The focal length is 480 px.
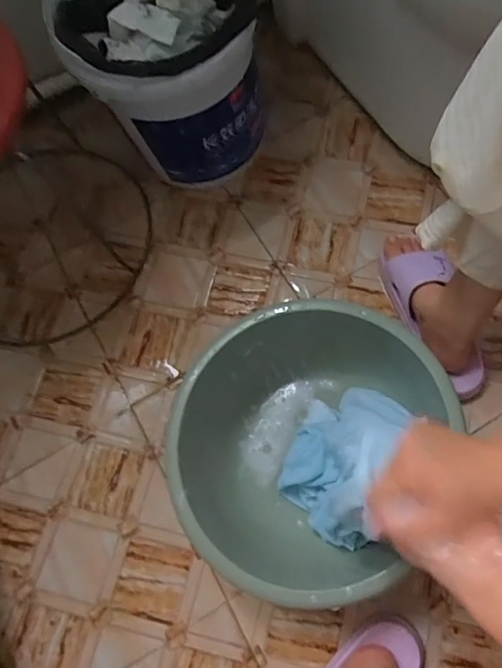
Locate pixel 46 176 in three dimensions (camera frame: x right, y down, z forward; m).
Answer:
(-0.346, -0.273, 0.894)

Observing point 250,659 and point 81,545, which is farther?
point 81,545

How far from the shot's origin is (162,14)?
1.986 feet

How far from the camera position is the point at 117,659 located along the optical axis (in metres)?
0.620

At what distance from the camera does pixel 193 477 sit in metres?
0.643

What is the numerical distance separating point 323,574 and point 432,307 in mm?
363

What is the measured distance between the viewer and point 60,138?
89.9cm

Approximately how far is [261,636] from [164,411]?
32.4 cm

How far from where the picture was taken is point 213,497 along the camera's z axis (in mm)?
634

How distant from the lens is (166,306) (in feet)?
2.536

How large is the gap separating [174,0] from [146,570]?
73.3 centimetres

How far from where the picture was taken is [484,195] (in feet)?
1.276

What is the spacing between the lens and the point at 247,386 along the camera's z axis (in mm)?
679

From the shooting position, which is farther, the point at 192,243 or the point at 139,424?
the point at 192,243

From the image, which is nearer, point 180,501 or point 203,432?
point 180,501

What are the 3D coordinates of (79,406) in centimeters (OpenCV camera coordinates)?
(-24.3, 10.8, 74.5)

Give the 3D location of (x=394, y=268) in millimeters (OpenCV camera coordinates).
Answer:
(216, -96, 682)

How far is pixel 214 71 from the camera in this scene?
614mm

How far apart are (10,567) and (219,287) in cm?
47.1

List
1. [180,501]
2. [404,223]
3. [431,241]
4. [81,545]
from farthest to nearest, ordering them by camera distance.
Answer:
[404,223]
[81,545]
[180,501]
[431,241]

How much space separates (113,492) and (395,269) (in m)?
0.510

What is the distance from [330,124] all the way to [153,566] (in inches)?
29.14

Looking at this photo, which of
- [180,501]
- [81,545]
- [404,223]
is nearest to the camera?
[180,501]
